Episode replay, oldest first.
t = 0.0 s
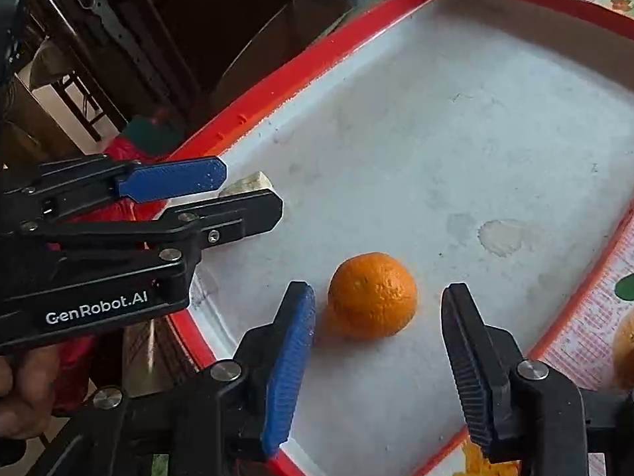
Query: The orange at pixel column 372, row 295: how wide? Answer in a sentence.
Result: It's about 1.4 inches across.
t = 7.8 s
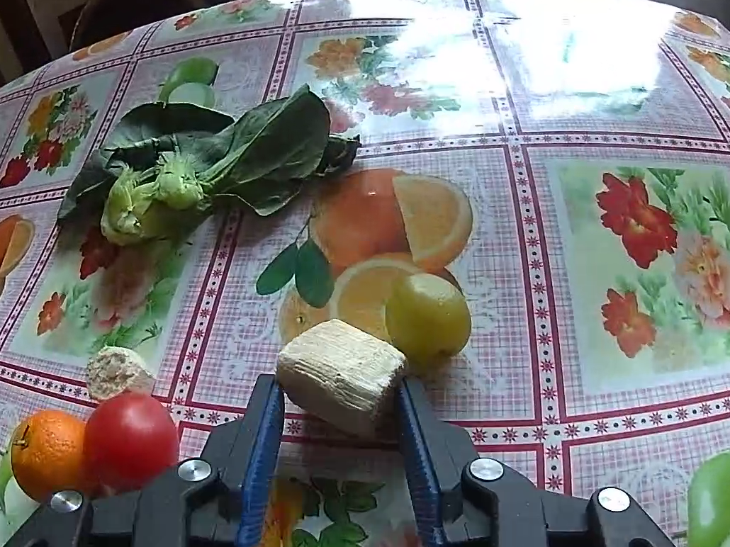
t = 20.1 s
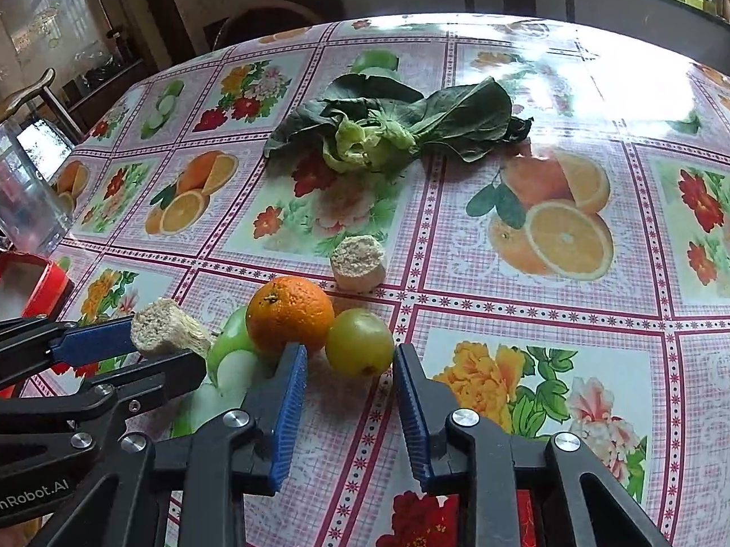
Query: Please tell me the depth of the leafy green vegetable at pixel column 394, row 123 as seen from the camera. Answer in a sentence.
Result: It's 7.3 inches away.
